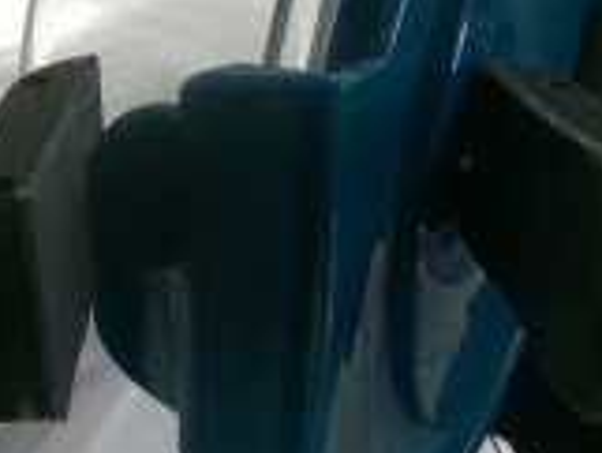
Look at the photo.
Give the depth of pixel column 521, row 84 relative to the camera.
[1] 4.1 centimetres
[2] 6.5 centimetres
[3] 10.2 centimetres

3

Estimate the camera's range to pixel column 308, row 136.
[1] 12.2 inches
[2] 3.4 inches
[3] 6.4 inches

2

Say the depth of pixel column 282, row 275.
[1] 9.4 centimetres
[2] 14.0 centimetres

1

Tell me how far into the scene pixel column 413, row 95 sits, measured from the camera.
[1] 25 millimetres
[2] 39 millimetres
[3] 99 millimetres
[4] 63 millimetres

3

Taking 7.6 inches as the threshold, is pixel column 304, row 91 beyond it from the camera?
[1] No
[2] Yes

1

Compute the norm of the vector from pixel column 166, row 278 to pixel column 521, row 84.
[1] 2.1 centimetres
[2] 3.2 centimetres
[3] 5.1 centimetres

3

